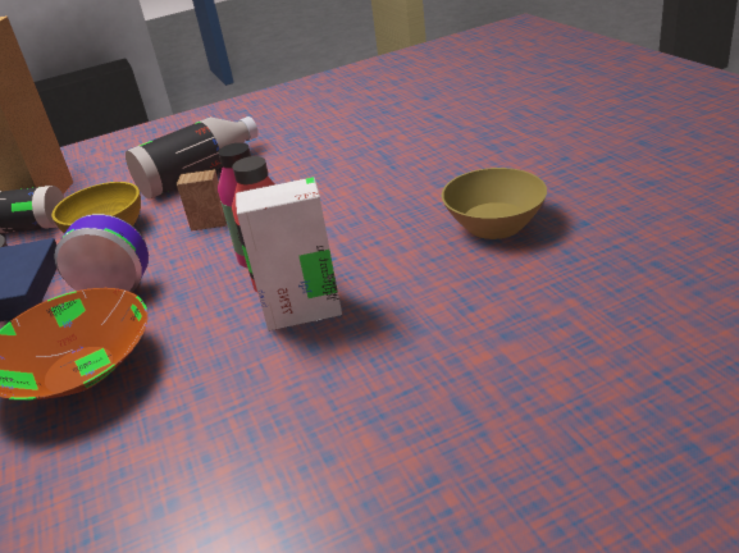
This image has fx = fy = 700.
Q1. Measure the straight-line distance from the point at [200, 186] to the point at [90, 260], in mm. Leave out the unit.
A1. 152

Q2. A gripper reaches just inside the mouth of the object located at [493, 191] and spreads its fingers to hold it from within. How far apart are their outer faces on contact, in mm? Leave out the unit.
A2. 98

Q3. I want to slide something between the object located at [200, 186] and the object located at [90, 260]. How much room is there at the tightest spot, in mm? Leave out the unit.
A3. 93

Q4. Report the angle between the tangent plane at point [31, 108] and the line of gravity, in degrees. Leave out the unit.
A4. 0

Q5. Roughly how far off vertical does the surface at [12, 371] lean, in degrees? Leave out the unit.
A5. 49

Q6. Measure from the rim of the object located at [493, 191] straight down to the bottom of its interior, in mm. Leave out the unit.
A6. 31

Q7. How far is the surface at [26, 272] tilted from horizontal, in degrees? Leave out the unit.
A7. 0

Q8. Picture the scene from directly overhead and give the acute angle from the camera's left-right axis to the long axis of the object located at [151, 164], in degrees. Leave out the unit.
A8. 40

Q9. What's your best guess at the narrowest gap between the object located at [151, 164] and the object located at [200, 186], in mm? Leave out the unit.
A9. 76

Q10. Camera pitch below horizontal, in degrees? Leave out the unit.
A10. 35

